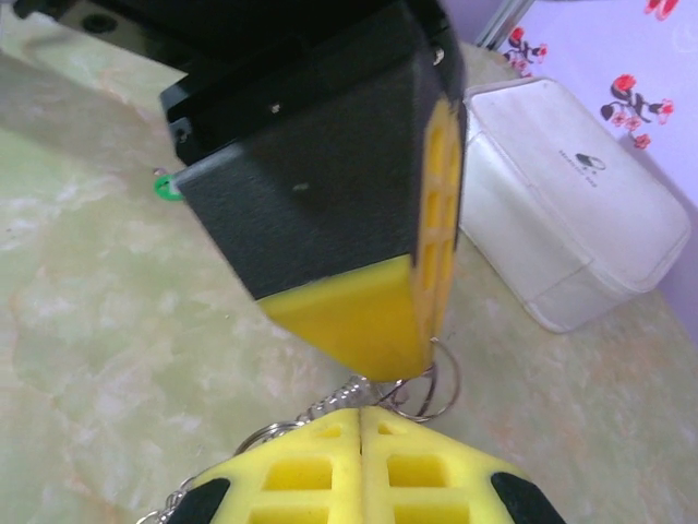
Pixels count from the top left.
**How far from the camera would you say the spot at pixel (649, 26) is?**
about 586 mm

**Depth to the spot at pixel (250, 371), please.**
about 284 mm

**How much extra distance from the camera does the spot at pixel (584, 277) have compared with the spot at pixel (416, 295)?**
about 289 mm

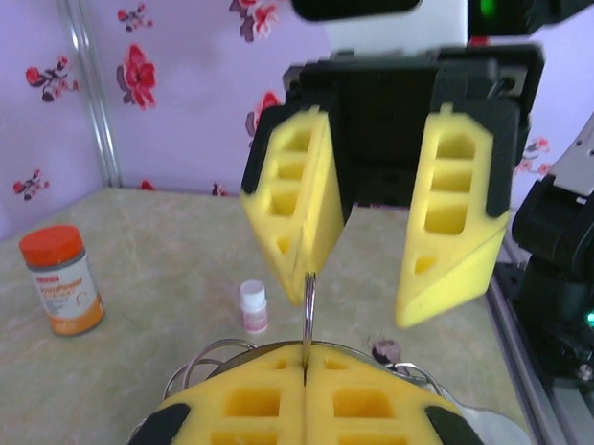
**How far from the camera would you say the spot at pixel (593, 423) is?**
about 303 mm

**Depth to the spot at pixel (132, 291), please.**
about 471 mm

**How much extra distance from the camera does the spot at pixel (3, 315) have compared with the spot at pixel (428, 69)?**
about 302 mm

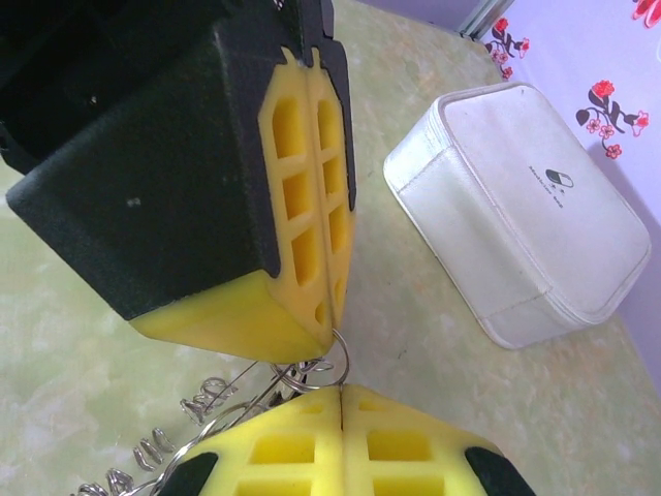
**How far from the camera would you say the spot at pixel (530, 446) is?**
about 371 mm

**Depth to the spot at pixel (412, 424), please.**
about 72 mm

